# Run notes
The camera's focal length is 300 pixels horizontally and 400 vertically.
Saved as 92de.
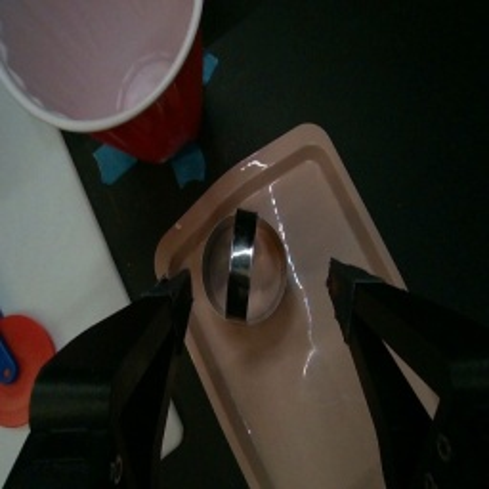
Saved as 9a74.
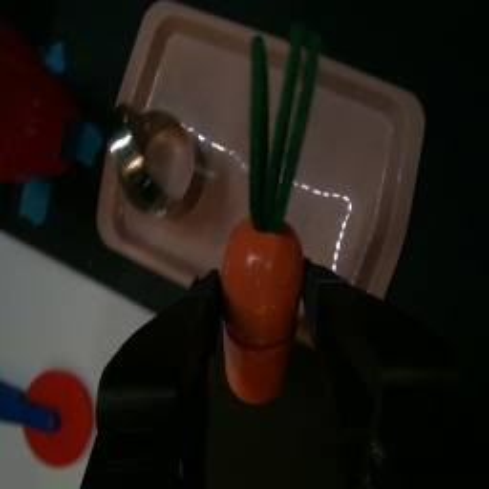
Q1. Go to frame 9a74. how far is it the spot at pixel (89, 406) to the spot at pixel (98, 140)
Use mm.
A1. Approx. 177 mm.

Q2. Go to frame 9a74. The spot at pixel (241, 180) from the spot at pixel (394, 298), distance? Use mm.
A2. Approx. 140 mm.

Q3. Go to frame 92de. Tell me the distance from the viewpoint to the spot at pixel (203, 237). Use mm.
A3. Approx. 268 mm.

